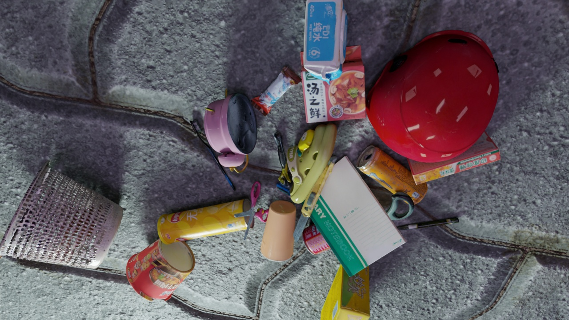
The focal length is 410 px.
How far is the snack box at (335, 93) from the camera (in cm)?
75.3
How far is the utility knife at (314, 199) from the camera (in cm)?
87.7
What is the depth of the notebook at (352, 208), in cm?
85.0
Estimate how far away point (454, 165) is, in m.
0.774
